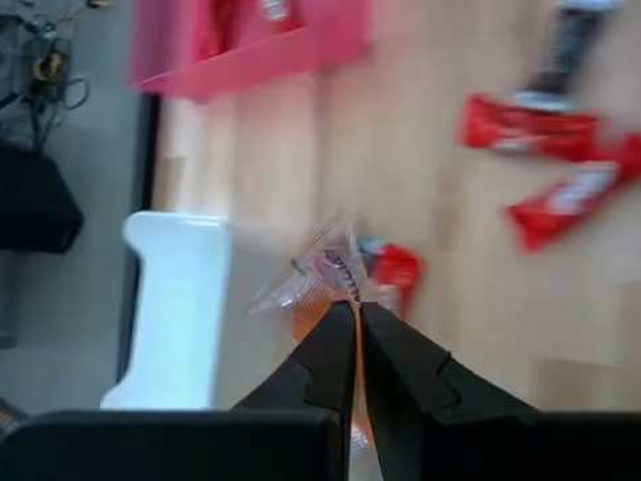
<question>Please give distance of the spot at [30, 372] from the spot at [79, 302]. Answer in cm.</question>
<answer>64 cm.</answer>
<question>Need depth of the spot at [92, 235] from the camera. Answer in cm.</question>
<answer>218 cm.</answer>
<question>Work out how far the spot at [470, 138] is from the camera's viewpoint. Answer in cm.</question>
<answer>29 cm.</answer>
